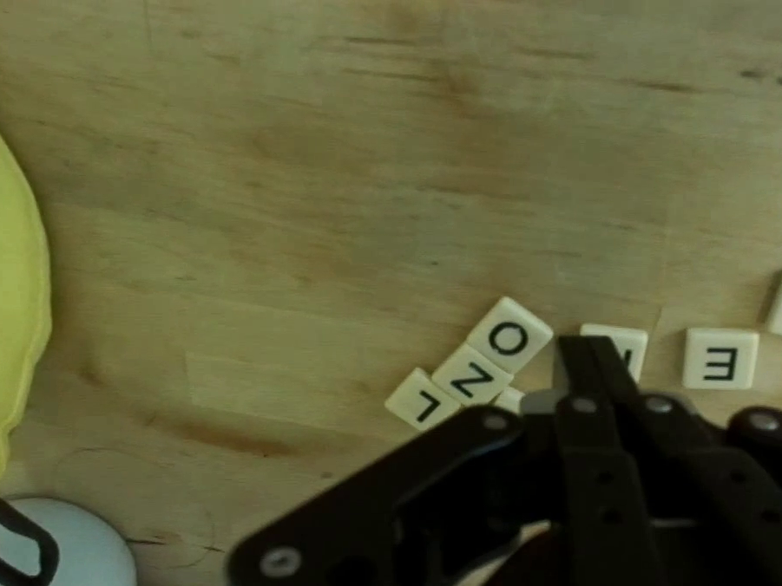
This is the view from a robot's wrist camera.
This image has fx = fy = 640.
* **true width of the partly hidden tile near [721, 349]:** 19 mm
